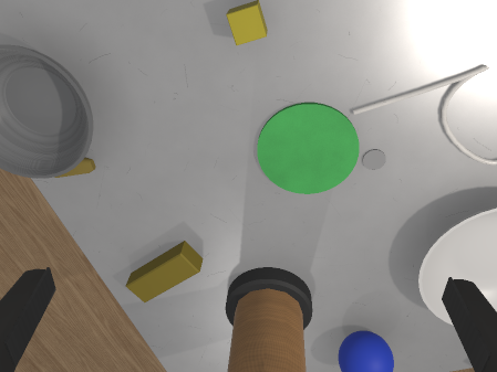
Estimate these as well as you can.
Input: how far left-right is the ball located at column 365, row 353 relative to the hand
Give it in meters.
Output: 0.113 meters right, more or less.
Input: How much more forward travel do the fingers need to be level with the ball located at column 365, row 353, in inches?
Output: 7.9 inches forward.
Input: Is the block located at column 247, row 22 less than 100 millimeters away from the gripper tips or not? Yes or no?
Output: No
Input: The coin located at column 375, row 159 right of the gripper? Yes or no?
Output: Yes
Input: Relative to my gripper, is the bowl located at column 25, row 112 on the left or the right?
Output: I'm going with left.
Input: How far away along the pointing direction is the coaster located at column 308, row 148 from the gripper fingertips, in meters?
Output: Roughly 0.249 meters ahead of the tips.
